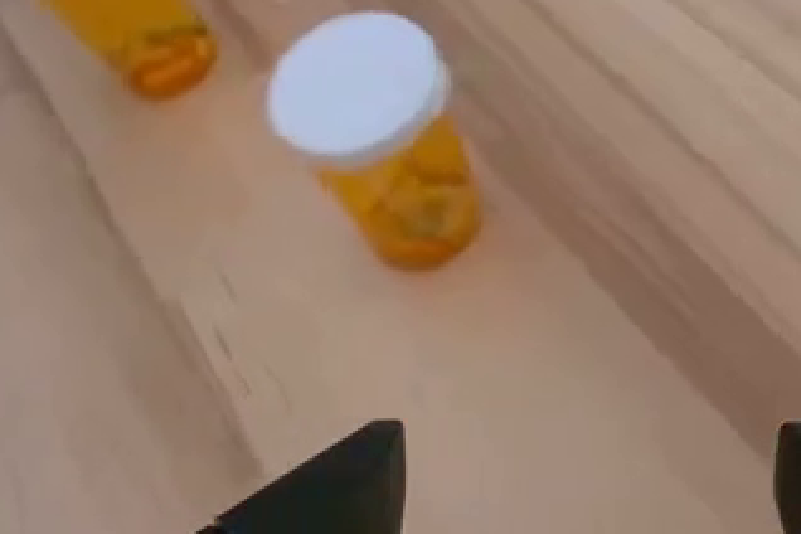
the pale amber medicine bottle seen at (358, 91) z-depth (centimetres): 20.1
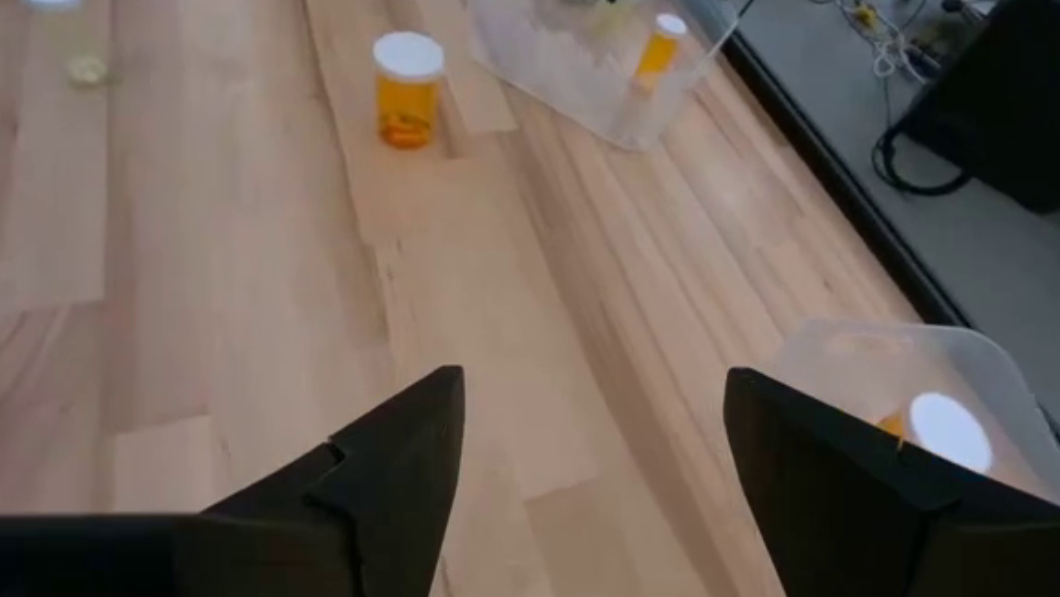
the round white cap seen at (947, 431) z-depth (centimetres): 30.5
